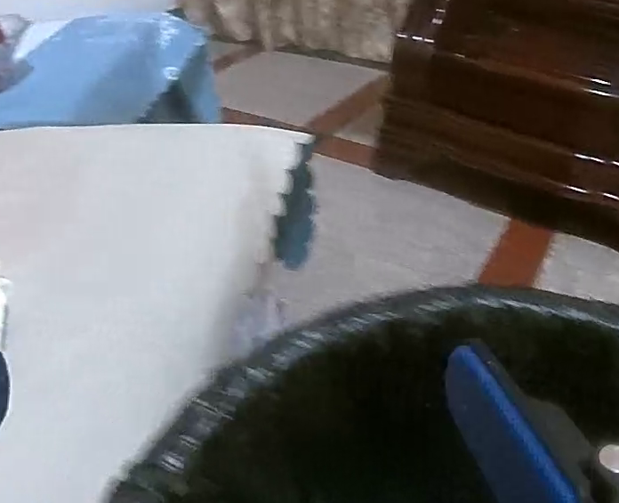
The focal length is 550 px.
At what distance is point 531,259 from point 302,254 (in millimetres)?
684

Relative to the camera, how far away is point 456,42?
1.23 meters

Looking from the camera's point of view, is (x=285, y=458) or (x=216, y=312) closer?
(x=285, y=458)

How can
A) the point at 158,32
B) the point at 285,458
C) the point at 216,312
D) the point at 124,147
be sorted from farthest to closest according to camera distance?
the point at 158,32
the point at 124,147
the point at 216,312
the point at 285,458

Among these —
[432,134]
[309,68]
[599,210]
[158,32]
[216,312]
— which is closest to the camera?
[216,312]

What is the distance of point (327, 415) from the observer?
11.85 inches

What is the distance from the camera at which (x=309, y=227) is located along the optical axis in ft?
2.21

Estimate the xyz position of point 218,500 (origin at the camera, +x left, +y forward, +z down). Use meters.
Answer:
(0.041, 0.252, 0.126)

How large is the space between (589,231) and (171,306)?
3.826ft

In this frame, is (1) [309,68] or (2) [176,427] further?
(1) [309,68]

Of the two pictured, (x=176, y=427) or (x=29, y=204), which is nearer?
(x=176, y=427)

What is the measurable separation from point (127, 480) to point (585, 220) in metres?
1.30

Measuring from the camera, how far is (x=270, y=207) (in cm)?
49.8

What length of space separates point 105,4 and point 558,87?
6.398 ft

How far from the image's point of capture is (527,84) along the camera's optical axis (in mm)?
1086

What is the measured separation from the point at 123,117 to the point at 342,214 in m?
0.64

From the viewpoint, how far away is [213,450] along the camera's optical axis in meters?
0.25

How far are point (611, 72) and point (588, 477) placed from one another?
1318mm

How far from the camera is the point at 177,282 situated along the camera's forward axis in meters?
0.38

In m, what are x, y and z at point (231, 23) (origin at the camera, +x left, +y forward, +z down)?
(0.353, 2.426, -1.081)

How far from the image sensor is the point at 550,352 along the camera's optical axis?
295mm

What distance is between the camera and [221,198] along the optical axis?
463mm

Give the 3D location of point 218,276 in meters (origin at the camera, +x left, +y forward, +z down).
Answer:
(0.064, 0.384, 0.018)
